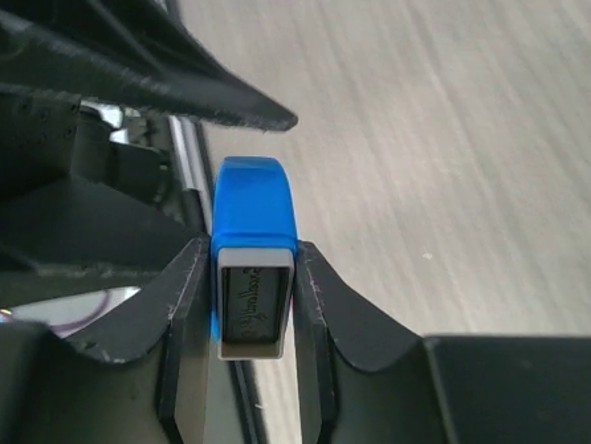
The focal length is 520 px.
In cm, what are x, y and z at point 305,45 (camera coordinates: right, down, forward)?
(0.8, -14.8, 43.0)

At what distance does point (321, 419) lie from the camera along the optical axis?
0.250 ft

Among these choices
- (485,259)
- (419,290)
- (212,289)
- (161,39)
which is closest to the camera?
(212,289)

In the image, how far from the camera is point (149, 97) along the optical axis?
5.18 inches

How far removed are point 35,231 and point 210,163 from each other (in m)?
0.343

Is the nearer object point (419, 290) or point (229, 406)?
point (419, 290)

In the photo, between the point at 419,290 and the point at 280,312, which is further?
the point at 419,290

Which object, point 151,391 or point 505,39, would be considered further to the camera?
point 505,39

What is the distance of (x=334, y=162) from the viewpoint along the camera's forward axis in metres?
0.398

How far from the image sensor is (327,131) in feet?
1.326

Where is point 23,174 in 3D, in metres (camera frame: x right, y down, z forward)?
(-0.095, -0.017, 0.175)

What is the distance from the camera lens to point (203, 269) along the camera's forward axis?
0.387 ft

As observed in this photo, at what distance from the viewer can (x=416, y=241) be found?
347mm

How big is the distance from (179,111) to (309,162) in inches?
11.02

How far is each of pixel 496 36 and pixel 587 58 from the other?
0.056 meters

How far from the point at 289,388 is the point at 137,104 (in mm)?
316

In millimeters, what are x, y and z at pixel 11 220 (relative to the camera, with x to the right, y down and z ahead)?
(-94, 0, 165)

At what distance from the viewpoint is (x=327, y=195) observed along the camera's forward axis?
39.8 centimetres

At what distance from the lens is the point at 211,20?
0.518m

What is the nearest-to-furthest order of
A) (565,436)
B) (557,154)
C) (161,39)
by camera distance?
1. (565,436)
2. (161,39)
3. (557,154)

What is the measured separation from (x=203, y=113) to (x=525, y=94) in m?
0.240

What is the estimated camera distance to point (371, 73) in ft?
1.259

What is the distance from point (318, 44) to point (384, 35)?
63 mm
